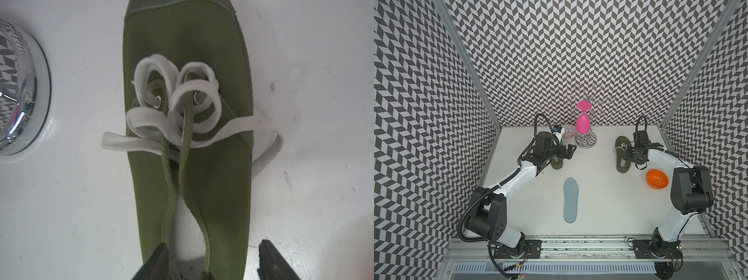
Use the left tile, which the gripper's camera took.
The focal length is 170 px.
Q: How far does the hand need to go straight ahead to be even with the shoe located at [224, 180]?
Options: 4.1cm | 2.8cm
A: 4.1cm
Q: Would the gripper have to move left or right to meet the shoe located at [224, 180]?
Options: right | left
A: right
